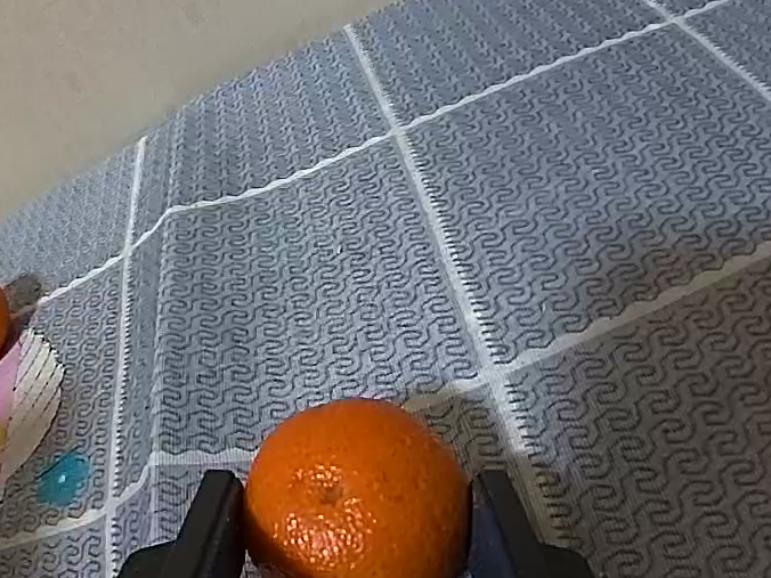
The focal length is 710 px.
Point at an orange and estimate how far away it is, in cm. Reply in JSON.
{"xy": [352, 501], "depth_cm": 10.2}
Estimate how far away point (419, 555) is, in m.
0.102
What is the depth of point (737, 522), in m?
0.106
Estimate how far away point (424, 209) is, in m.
0.194
